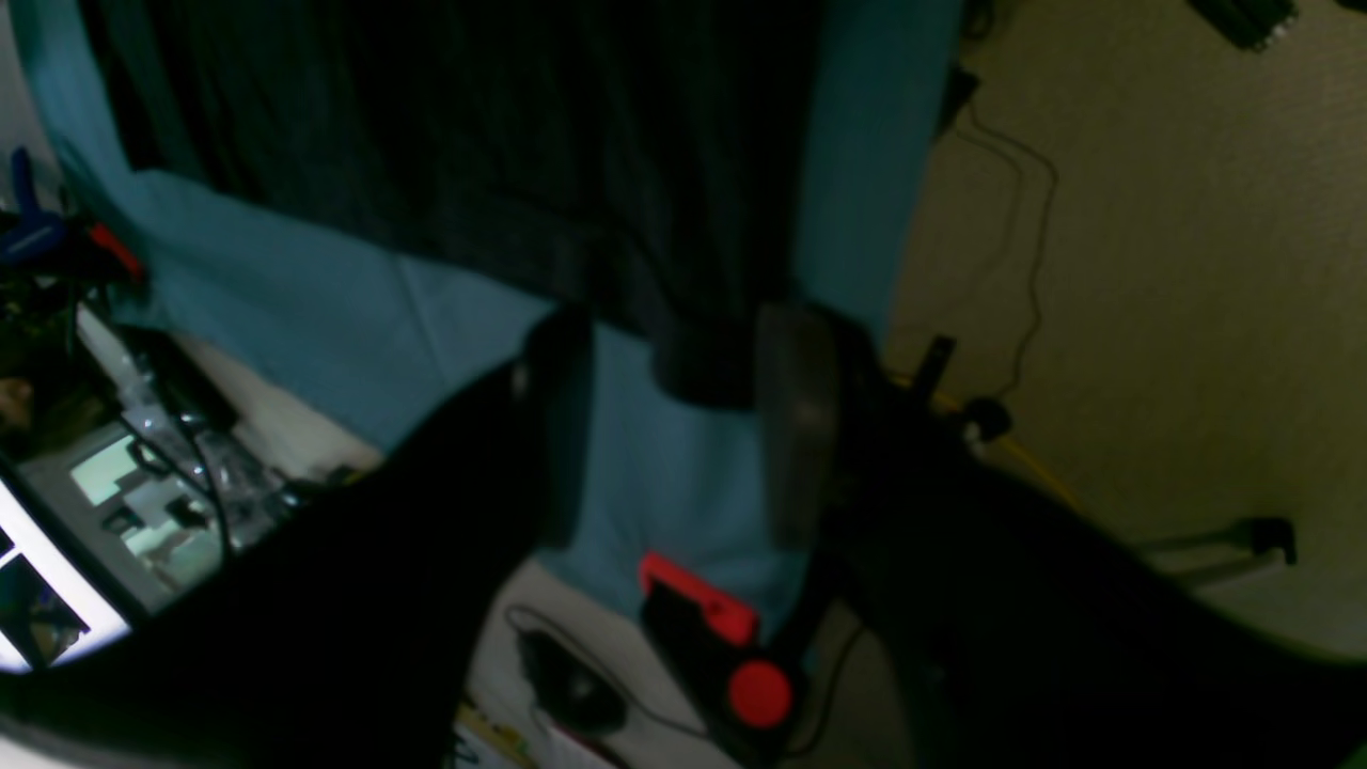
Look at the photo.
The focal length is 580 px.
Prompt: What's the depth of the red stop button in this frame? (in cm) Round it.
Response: 23 cm

